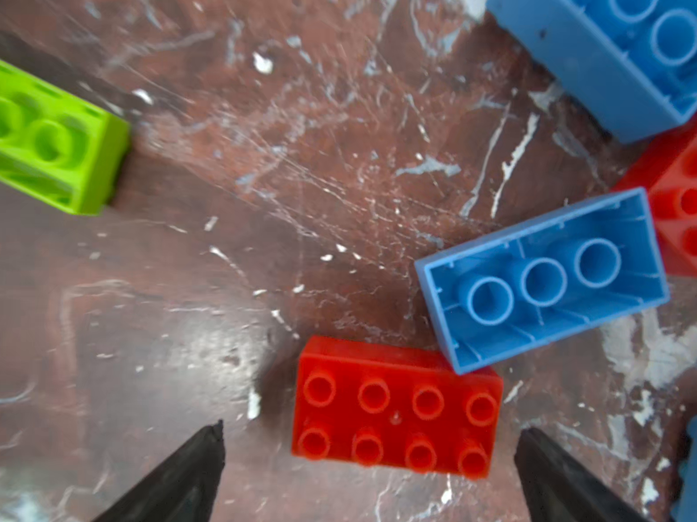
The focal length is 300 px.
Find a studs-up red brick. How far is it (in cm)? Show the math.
Pixel: (396, 406)
Endpoints: (296, 395), (497, 420)
Span in pixels = √((497 − 296)² + (420 − 395)²) = 203 px
Physical span ≈ 6.2 cm
Depth = focal length × physical span ÷ span in pixels = 300 × 6.2 ÷ 203 = 9.2 cm
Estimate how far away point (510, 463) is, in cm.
11.6
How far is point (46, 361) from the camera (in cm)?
11.2
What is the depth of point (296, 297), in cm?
11.0
